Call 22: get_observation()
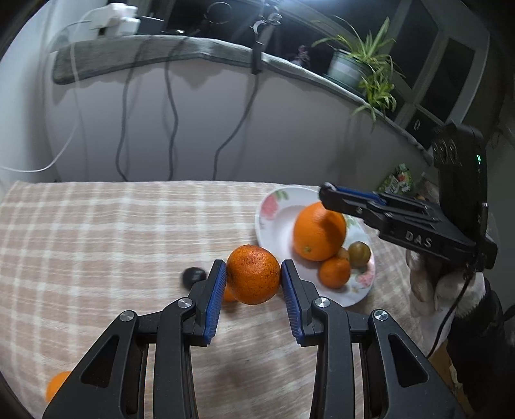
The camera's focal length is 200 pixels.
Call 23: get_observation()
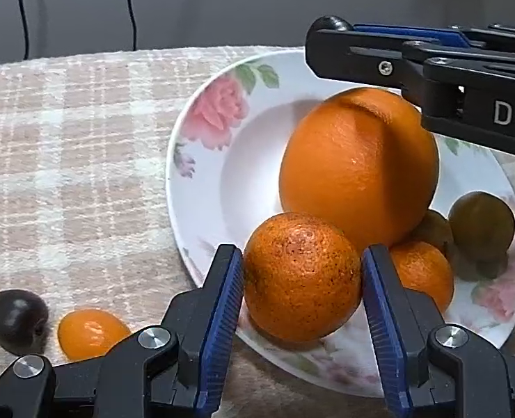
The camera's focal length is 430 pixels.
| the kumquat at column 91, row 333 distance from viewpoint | 13.4 cm |
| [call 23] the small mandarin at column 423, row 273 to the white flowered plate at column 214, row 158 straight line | 9.7 cm |
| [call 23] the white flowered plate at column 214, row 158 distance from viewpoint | 18.0 cm |
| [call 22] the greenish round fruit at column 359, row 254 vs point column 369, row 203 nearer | point column 369, row 203 |
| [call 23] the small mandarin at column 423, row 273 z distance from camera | 15.2 cm |
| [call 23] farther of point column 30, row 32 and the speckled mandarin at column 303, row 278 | point column 30, row 32 |
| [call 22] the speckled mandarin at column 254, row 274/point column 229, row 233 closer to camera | the speckled mandarin at column 254, row 274 |
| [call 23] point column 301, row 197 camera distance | 15.7 cm |
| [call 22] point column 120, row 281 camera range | 14.9 cm |
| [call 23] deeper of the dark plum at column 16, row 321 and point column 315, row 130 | point column 315, row 130 |
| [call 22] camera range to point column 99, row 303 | 12.6 cm |
